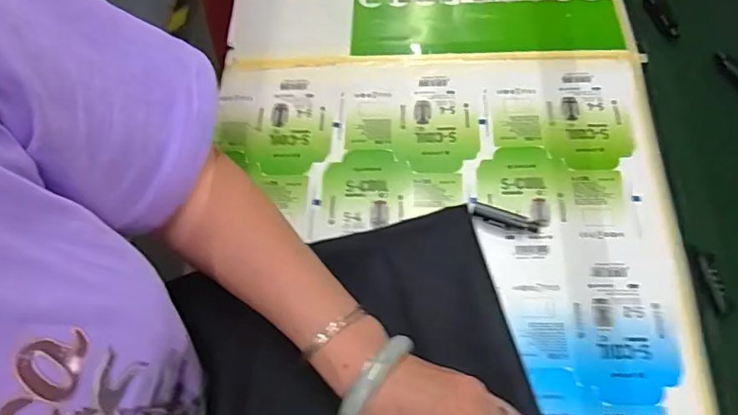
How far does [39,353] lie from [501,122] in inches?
15.23

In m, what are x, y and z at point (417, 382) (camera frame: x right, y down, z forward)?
(0.030, 0.109, 0.321)

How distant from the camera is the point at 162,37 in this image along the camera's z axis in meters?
0.341

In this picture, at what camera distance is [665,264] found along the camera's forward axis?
0.406 m

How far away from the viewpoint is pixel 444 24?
1.729 ft

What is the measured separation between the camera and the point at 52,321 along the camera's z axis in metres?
0.224

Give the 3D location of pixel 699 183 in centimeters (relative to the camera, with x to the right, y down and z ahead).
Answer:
(27.8, -2.0, 42.6)

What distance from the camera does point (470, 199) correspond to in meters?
0.439

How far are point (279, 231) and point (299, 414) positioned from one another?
13.2 cm

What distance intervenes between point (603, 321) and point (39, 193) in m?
0.367

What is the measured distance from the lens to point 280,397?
37.5cm

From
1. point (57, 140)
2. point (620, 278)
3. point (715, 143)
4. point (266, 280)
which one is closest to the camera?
point (57, 140)

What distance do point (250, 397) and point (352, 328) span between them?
98mm

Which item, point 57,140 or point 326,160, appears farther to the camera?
point 326,160

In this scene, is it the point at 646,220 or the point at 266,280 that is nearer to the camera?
the point at 266,280

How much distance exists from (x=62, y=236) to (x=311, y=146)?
0.878ft

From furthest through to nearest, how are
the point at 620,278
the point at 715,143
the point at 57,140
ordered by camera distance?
1. the point at 715,143
2. the point at 620,278
3. the point at 57,140

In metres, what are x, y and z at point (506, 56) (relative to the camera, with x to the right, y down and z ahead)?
(0.134, -0.147, 0.503)

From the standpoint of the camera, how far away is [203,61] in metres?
0.363

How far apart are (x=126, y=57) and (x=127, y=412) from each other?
19.4 cm

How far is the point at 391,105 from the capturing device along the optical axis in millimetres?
492

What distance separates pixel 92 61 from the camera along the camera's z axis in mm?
284

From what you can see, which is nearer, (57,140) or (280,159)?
(57,140)
